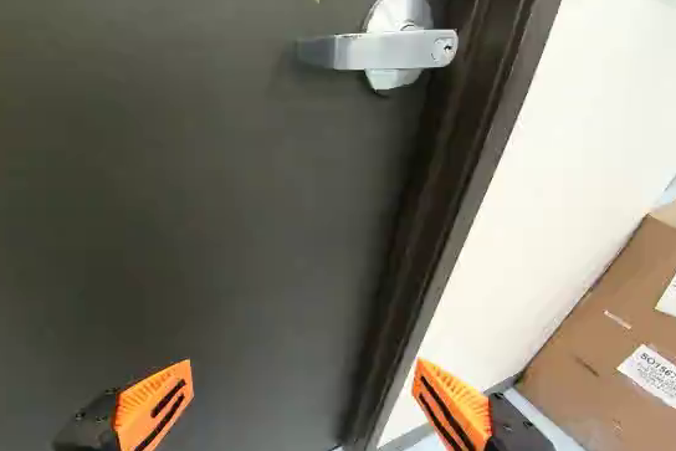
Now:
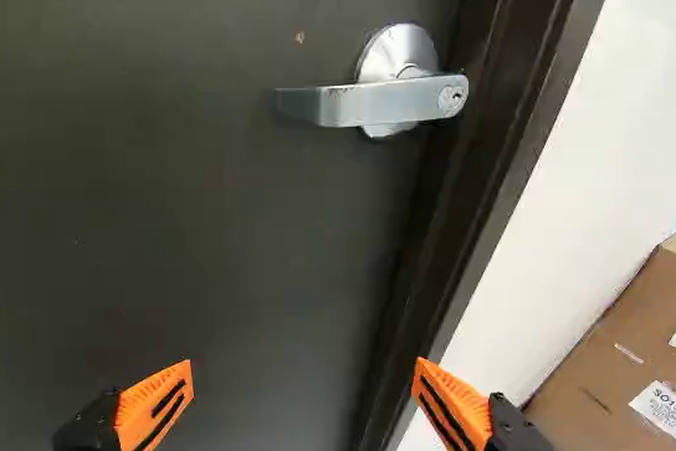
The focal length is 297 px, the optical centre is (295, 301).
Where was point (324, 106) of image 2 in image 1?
[338, 51]
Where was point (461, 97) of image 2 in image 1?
[451, 49]
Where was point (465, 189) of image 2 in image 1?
[457, 140]
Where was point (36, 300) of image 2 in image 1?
[89, 226]
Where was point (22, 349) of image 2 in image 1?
[75, 272]
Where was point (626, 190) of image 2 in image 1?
[609, 153]
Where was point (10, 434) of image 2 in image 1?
[57, 356]
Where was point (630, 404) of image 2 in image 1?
[618, 368]
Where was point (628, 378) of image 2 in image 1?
[616, 343]
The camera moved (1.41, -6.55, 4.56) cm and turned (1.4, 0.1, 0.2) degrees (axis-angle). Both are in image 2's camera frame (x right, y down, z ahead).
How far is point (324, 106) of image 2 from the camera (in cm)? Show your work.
Same point in image 1: (338, 51)
Lens distortion: small
Corrected for the turn = (338, 51) rotated by (-1.4, -0.1, -0.2) degrees = (336, 63)
Parallax in y = 63 − 106 = -43 px
Pixels from centre = 63 − 301 = -238 px
Depth = (focal length × move down − pixels from centre × move ahead) / parallax = (297 × (-6.55) − (-238) × 4.56) / (-43) = (-1945.35 − (-1085.28)) / (-43) = -860.07 / (-43) = 20.0 cm
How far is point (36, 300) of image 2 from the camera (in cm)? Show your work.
Same point in image 1: (89, 226)
Lens distortion: small
Corrected for the turn = (89, 226) rotated by (-1.4, -0.1, -0.2) degrees = (89, 234)
Parallax in y = 234 − 300 = -66 px
Pixels from centre = 234 − 301 = -67 px
Depth = (focal length × move down − pixels from centre × move ahead) / parallax = (297 × (-6.55) − (-67) × 4.56) / (-66) = (-1945.35 − (-305.52)) / (-66) = -1639.83 / (-66) = 24.8 cm
